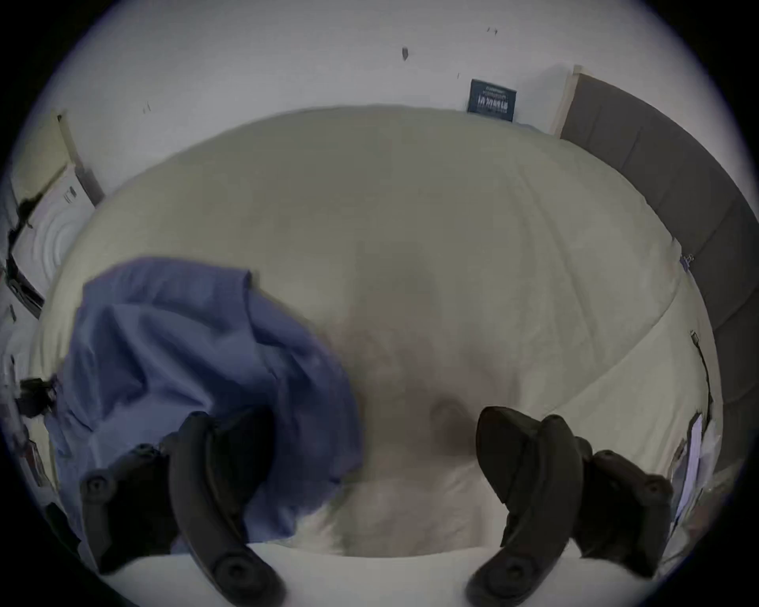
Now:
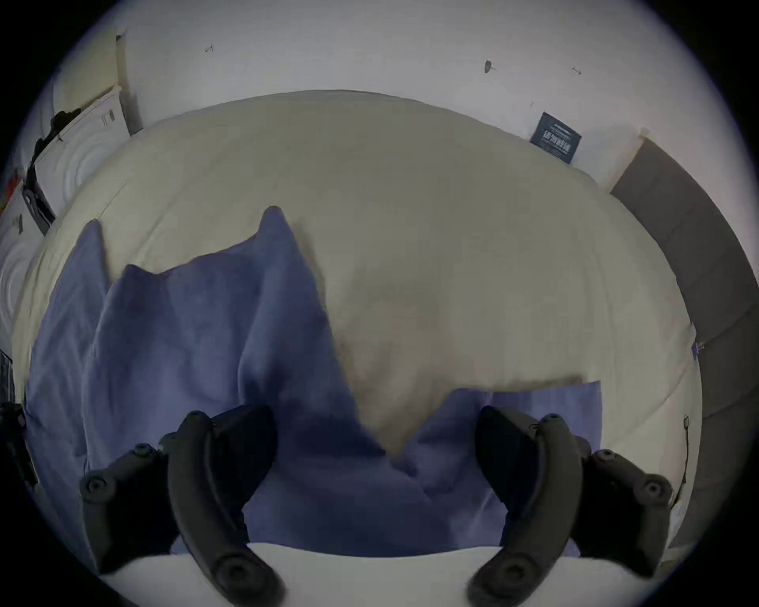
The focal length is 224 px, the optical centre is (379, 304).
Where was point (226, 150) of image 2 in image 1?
[194, 196]
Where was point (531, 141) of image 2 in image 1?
[468, 110]
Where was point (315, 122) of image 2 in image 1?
[261, 152]
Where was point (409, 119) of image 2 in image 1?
[341, 125]
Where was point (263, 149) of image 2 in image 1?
[225, 189]
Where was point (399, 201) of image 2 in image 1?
[333, 206]
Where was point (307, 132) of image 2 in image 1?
[256, 164]
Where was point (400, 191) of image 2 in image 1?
[334, 198]
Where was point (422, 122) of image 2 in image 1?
[354, 125]
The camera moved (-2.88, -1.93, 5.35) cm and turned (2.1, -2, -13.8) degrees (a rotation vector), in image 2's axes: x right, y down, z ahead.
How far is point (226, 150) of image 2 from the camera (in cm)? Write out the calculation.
In image 1: (194, 196)
Lens distortion: too large to triangulate
Estimated depth ≈ 18.6 cm
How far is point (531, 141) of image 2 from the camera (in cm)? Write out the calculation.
In image 1: (468, 110)
Lens distortion: too large to triangulate
Estimated depth ≈ 50.1 cm
